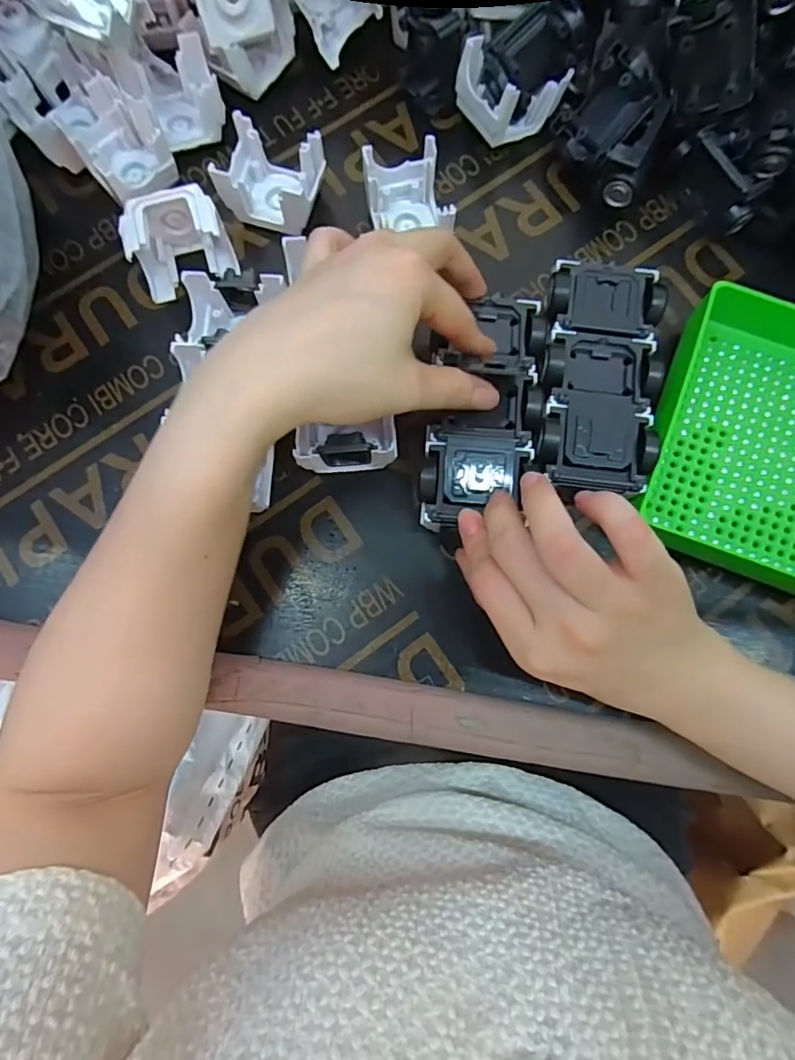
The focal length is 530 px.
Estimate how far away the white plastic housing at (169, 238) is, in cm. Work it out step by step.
Edge pixels: (133, 198), (173, 301)
Actual size: about 6.5 cm
Size in the image = sqrt((173 - 133)^2 + (301 - 198)^2) = 110 px
Depth = focal length * actual size / size in the image = 530 * 6.5 / 110 = 31.3 cm
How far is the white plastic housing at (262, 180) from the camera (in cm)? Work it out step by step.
Edge pixels: (209, 164), (316, 195)
Actual size: about 6.9 cm
Size in the image = sqrt((316 - 209)^2 + (195 - 164)^2) = 111 px
Depth = focal length * actual size / size in the image = 530 * 6.9 / 111 = 32.9 cm
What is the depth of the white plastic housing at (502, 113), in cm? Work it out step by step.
Edge pixels: (457, 69), (557, 106)
Actual size: about 6.8 cm
Size in the image = sqrt((557 - 457)^2 + (106 - 69)^2) = 107 px
Depth = focal length * actual size / size in the image = 530 * 6.8 / 107 = 33.7 cm
